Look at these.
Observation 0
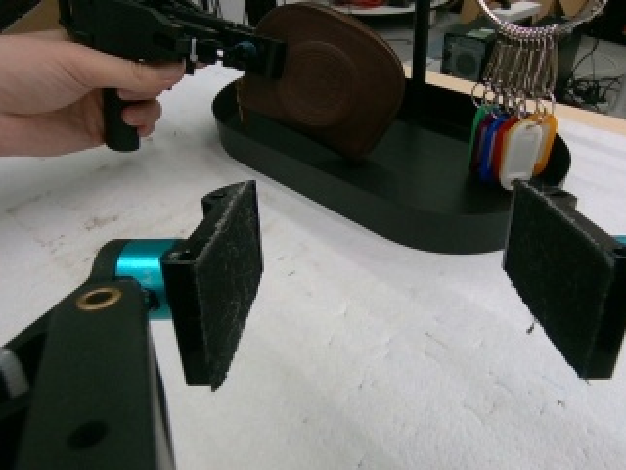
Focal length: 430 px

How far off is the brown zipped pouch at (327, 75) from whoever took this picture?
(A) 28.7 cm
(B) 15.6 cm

(A)

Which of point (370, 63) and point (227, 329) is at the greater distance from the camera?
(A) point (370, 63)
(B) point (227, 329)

(A)

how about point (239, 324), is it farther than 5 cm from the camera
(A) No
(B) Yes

(B)

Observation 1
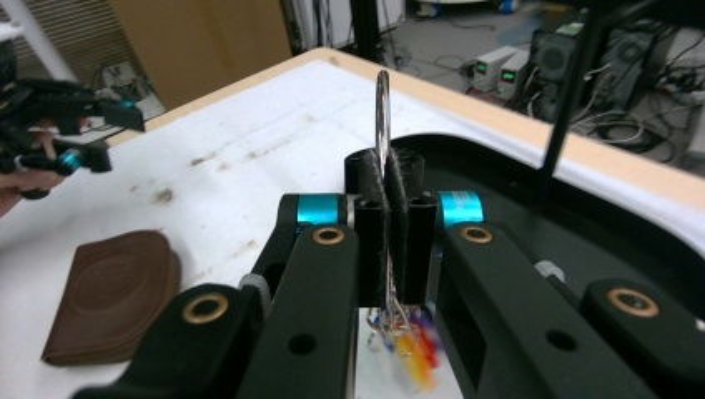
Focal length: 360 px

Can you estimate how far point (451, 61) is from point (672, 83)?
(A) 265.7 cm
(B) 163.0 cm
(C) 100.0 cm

(C)

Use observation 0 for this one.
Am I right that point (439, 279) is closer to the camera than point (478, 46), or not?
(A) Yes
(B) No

(A)

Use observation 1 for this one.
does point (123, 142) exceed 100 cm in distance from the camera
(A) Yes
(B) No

(B)

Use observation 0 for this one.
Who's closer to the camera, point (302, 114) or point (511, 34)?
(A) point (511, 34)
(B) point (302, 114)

(A)

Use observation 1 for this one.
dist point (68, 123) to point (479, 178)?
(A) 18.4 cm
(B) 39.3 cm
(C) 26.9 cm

(B)

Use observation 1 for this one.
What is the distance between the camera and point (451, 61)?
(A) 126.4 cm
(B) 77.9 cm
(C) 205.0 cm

(C)

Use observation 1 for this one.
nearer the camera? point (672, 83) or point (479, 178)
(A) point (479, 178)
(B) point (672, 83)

(A)

